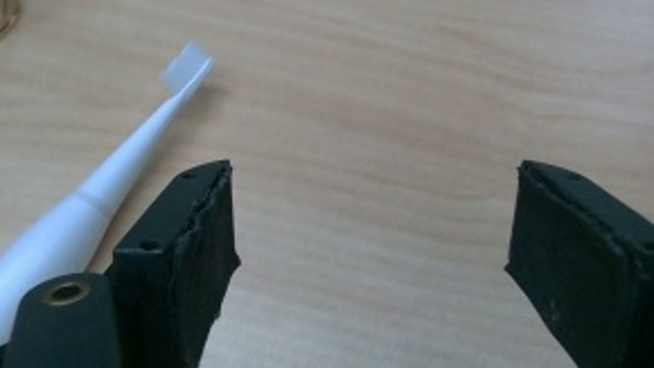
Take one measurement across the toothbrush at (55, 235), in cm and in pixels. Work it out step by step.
Real size ~ 2.2 cm
Opposite edges: (38, 220), (87, 263)
Apparent size = sqrt((87 - 38)**2 + (263 - 220)**2) = 65 px
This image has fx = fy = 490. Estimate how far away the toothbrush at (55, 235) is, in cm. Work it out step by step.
Distance = focal length * real size / apparent size = 490 * 2.2 / 65 = 16.6 cm
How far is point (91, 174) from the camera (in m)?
0.18
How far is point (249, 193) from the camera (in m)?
0.19
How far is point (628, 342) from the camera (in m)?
0.07
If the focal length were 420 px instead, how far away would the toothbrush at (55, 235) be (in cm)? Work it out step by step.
Distance = focal length * real size / apparent size = 420 * 2.2 / 65 = 14.2 cm
